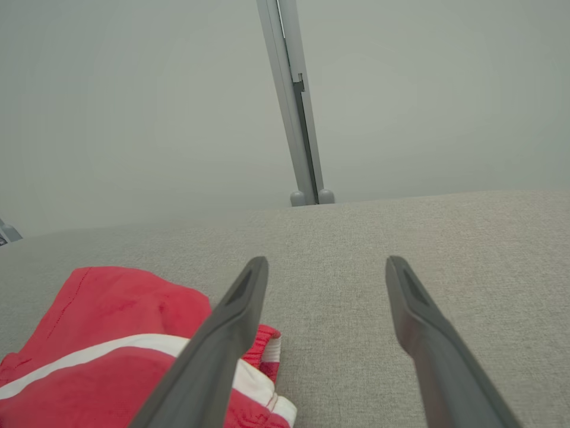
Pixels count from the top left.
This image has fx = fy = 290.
**For my depth test, please say which of the spot at x=257, y=151 and the spot at x=290, y=318 is the farther object.**
the spot at x=257, y=151

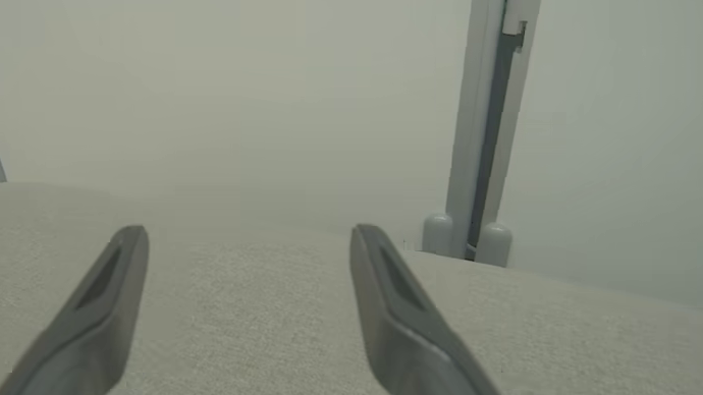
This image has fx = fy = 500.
**For my depth test, please say which of the spot at x=379, y=331 and the spot at x=110, y=43 is the farther object.**
the spot at x=110, y=43

